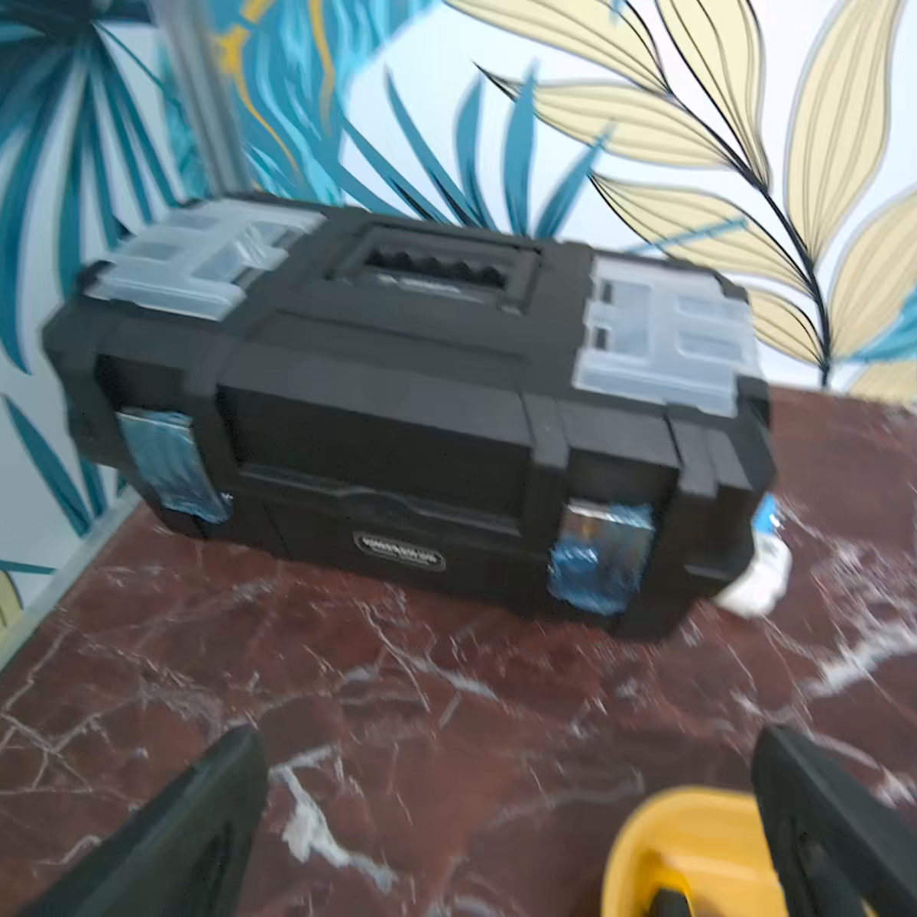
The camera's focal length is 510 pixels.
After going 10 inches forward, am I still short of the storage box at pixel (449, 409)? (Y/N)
N

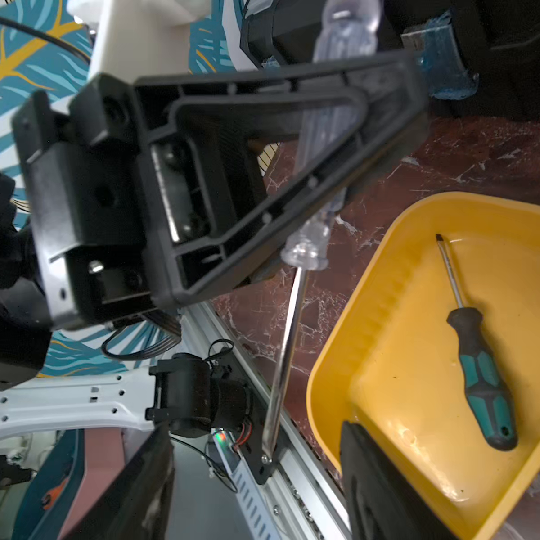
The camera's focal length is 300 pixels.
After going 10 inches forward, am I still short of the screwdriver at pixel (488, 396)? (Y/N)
N

